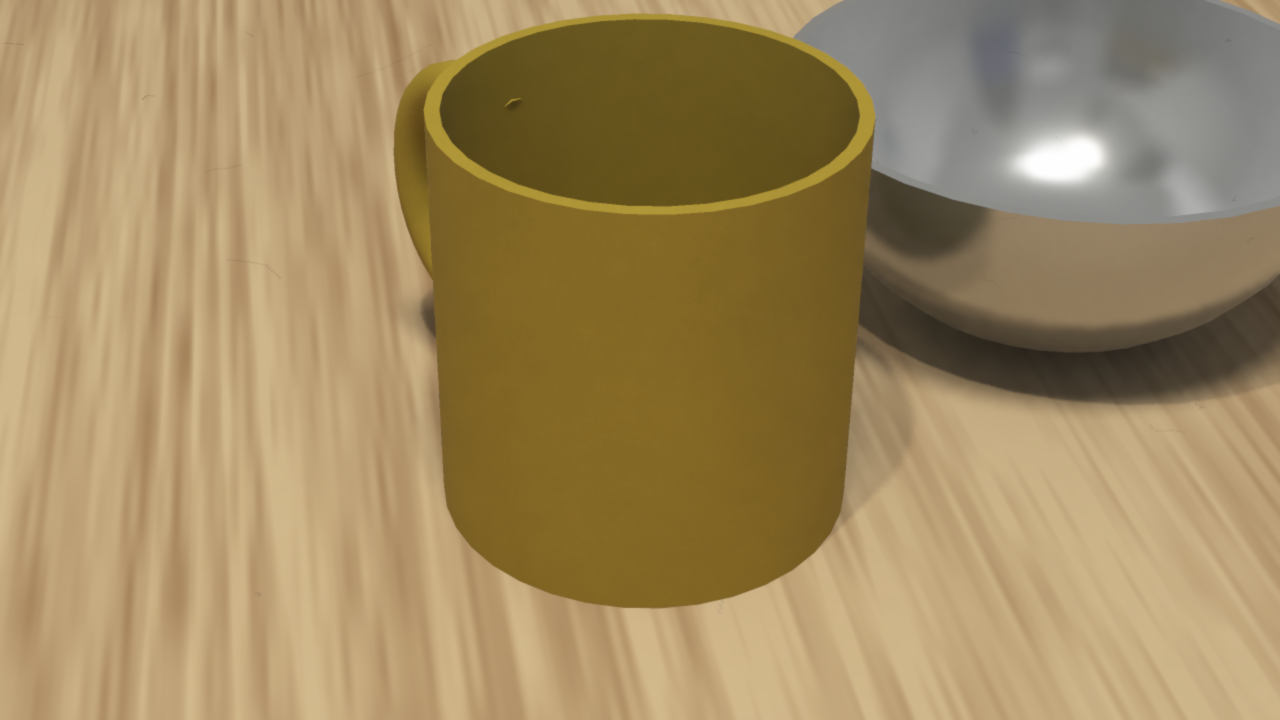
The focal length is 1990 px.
I'm wondering how far the bowl @ <1067, 148> is from the mug @ <641, 327>. I need it in cm.
Answer:
21.5 centimetres
I'm wondering how far the spot at <639, 192> is from the spot at <635, 273>. I need it in cm.
Answer:
9.0 centimetres
I'm wondering how far the spot at <563, 274> is from the spot at <863, 337>. I need it in cm.
Answer:
14.3 centimetres
I'm wondering how far the spot at <1268, 583> is from the spot at <204, 337>. I need it in cm.
Answer:
25.2 centimetres
Depth comparison between the mug @ <641, 327> and the bowl @ <1067, 148>: which is farther?
Answer:
the bowl
I need to know which is nearer the camera, the spot at <1268, 583> or the spot at <863, 337>.
Answer:
the spot at <1268, 583>
